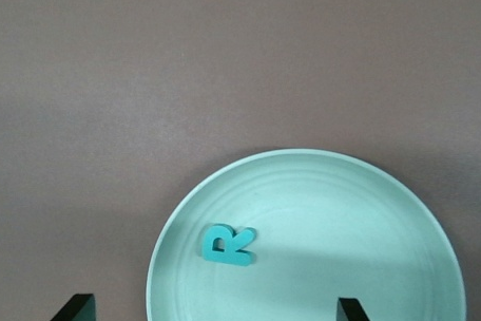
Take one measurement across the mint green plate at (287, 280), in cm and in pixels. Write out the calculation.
Actual span ≈ 19.6 cm
Edge pixels: (148, 280), (461, 280)
Apparent span = 461 - 148 = 313 px
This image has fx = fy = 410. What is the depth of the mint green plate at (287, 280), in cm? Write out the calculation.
Depth = focal length × actual span / apparent span = 410 × 19.6 / 313 = 25.7 cm
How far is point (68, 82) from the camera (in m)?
0.301
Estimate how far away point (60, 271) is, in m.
0.305
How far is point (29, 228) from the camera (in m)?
0.307
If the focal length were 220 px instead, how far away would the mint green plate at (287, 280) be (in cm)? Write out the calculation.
Depth = focal length × actual span / apparent span = 220 × 19.6 / 313 = 13.8 cm
